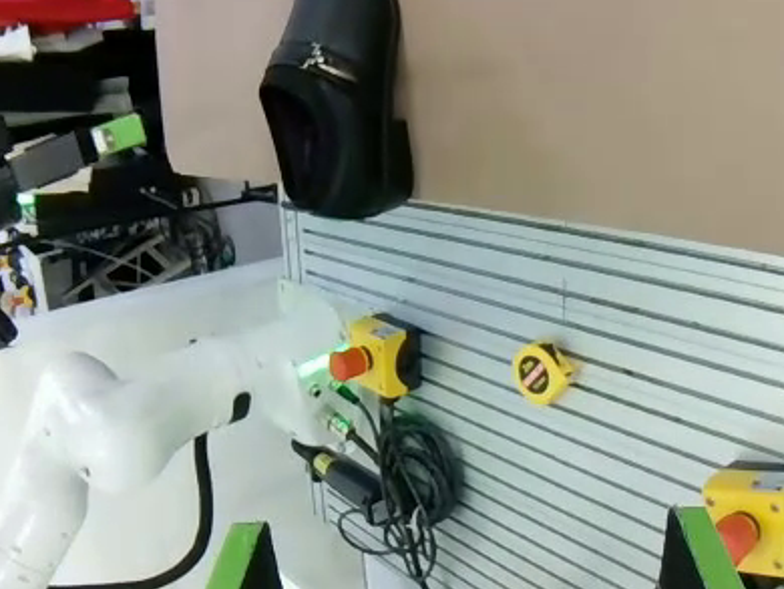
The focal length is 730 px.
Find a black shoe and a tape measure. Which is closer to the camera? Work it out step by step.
Black shoe: pixel (340, 137), depth ≈ 53.9 cm
Tape measure: pixel (541, 368), depth ≈ 70.6 cm
Depths: 53.9 < 70.6
Answer: black shoe
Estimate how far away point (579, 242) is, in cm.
66.1
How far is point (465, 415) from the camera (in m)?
0.844
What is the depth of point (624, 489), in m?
0.691
